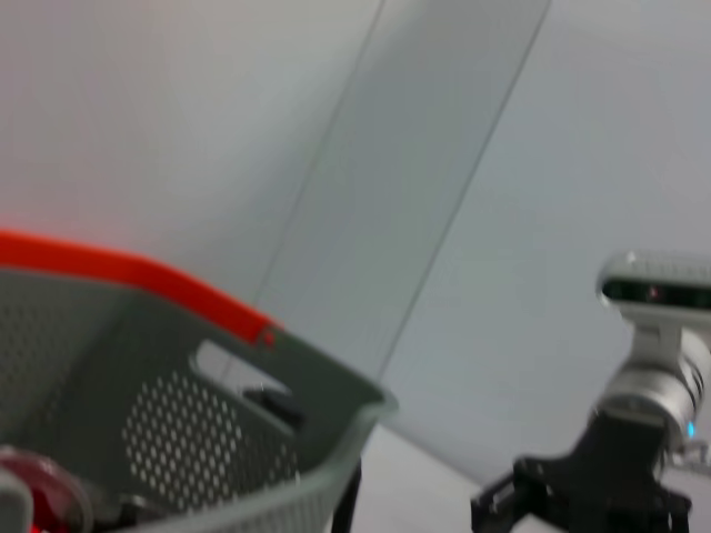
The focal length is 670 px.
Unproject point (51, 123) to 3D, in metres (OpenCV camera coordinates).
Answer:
(-0.193, -0.096, 0.445)

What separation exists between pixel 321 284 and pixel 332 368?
33.3 centimetres

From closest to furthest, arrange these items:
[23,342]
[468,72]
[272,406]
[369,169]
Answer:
[23,342]
[272,406]
[369,169]
[468,72]

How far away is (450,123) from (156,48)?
48.7 cm

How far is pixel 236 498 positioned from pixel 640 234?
0.619m

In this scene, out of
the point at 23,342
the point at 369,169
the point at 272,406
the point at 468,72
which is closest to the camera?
the point at 23,342

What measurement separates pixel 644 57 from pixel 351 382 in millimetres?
669

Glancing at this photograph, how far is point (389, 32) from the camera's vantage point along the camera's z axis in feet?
2.313

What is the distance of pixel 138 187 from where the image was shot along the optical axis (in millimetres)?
521

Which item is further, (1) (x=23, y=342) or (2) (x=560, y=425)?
(2) (x=560, y=425)

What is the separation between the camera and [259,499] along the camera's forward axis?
30.5 centimetres

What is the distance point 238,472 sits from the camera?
0.484 meters

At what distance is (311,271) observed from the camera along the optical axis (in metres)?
0.760

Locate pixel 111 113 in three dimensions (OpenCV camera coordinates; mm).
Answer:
(-166, -111, 478)

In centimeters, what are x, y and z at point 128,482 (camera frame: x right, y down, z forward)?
(-16.8, 16.2, 52.2)

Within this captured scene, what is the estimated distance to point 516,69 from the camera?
3.190ft

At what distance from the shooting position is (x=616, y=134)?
885 mm

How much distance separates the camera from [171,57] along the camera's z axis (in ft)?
1.640

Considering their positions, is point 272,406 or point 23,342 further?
point 272,406

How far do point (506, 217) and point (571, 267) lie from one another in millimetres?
114

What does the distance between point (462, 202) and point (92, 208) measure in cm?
60.4

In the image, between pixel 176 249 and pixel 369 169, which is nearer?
pixel 176 249

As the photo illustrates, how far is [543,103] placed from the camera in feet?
3.084
